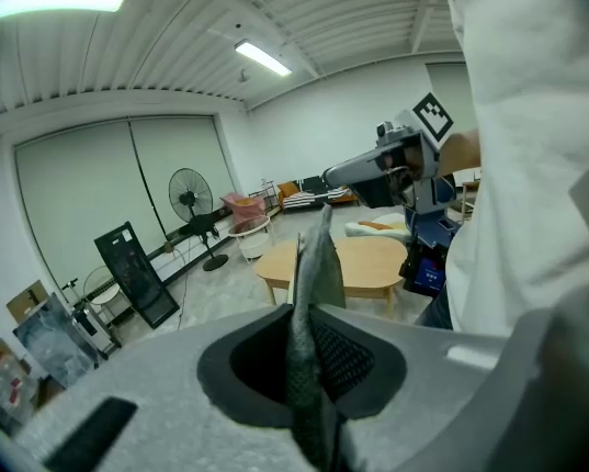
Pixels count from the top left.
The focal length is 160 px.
Are the camera and the spot at 364,89 separated by more than 15 feet? -> No
Are the camera and the spot at 291,202 separated by more than 9 feet? -> Yes
Are the camera and the spot at 386,154 separated by more than 1 foot? -> No
Are the camera and the spot at 411,305 separated by more than 1.5 feet? -> Yes
Are the camera and the spot at 206,123 separated by more than 20 feet? -> No
